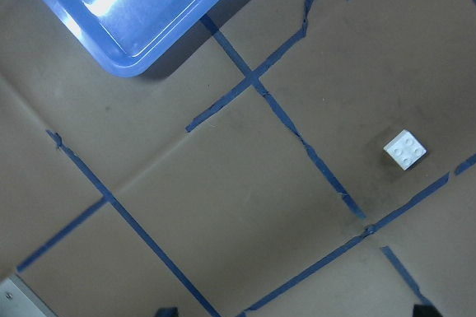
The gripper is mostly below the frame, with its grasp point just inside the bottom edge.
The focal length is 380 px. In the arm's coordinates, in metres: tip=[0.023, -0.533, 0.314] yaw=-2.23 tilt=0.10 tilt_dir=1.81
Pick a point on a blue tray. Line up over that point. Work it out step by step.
Blue tray: pixel (127, 20)
Where the gripper would land: (291, 175)
Offset right in the image: about -0.188 m
Offset up in the image: about 0.184 m
Image right, in the arm's axes = (cos(yaw), sin(yaw)) = (cos(-2.23), sin(-2.23)) = (-0.612, -0.790)
Image up, in the arm's axes = (-sin(yaw), cos(yaw)) = (0.790, -0.612)
Move = offset right * image right + offset up * image up = -0.188 * (-0.612, -0.790) + 0.184 * (0.790, -0.612) = (0.260, 0.036) m
Goal = tip + move = (0.023, -0.533) + (0.260, 0.036) = (0.283, -0.497) m
Length of the move = sqrt(0.260^2 + 0.036^2) = 0.262 m
Lined up already (within 0.02 m)? 0.262 >= 0.02, so no
